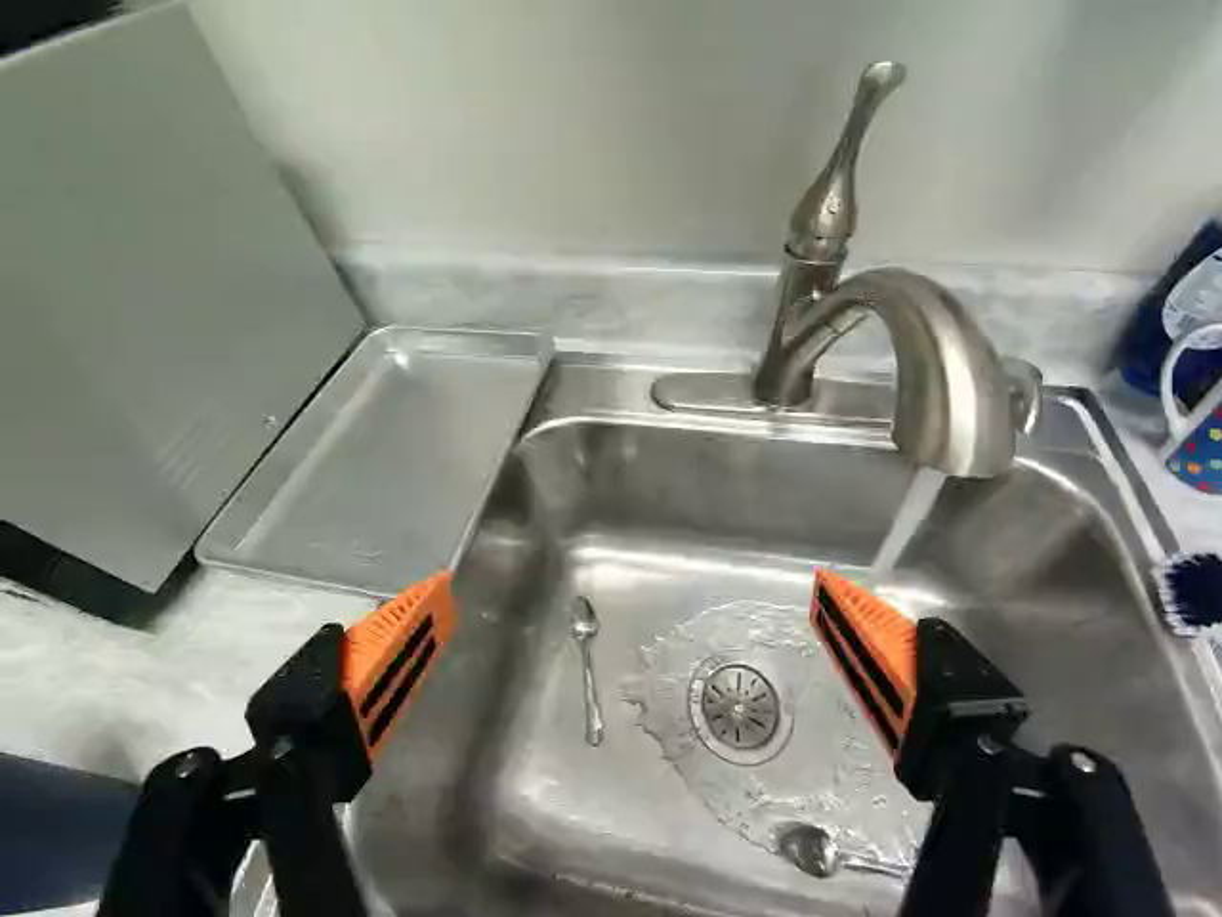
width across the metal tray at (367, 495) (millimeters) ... 323
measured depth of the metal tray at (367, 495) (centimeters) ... 43
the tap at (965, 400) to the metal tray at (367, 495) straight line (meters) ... 0.47
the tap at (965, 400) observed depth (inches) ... 8
